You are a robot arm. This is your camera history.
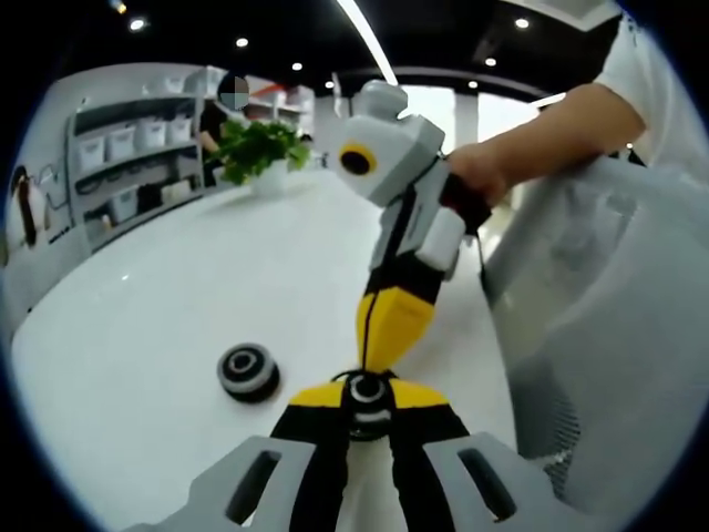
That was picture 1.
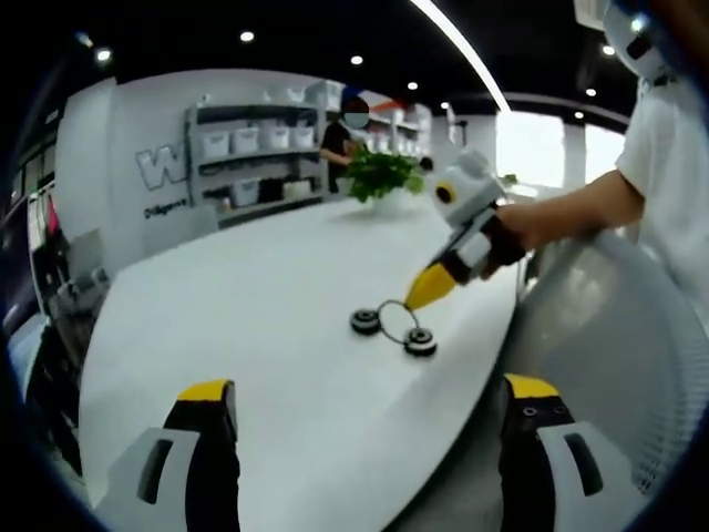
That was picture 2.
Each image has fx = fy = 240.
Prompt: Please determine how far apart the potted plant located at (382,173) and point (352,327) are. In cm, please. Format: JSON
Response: {"result_cm": 74}

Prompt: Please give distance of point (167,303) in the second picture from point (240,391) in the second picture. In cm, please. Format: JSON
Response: {"result_cm": 35}

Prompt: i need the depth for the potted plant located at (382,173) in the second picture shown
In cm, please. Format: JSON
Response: {"result_cm": 88}

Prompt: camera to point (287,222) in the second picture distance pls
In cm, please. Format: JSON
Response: {"result_cm": 101}

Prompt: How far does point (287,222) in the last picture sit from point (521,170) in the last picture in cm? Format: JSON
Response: {"result_cm": 506}

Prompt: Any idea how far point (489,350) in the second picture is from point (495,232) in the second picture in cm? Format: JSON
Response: {"result_cm": 15}

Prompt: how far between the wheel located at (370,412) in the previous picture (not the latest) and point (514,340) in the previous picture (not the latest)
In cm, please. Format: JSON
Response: {"result_cm": 17}

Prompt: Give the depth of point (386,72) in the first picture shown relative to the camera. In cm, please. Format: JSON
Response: {"result_cm": 323}

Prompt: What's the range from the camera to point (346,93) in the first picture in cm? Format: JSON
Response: {"result_cm": 429}

